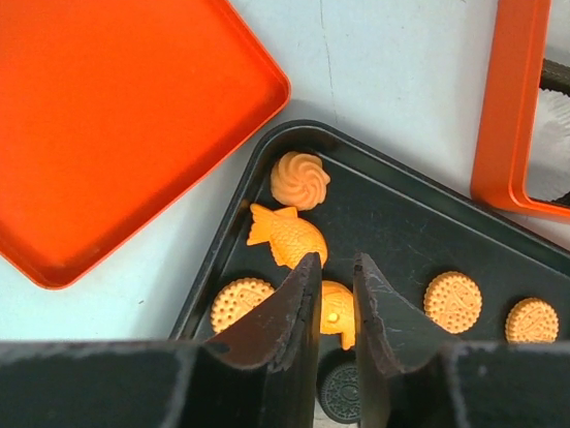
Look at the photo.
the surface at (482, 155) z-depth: 33.5 centimeters.
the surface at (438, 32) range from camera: 33.8 centimeters.
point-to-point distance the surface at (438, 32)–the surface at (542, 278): 22.6 centimeters.
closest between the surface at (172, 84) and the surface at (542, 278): The surface at (172, 84).
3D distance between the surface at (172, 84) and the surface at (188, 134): 3.5 centimeters.
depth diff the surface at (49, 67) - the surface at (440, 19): -4.7 centimeters.
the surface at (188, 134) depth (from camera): 30.7 centimeters.
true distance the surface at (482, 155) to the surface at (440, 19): 11.4 centimeters.
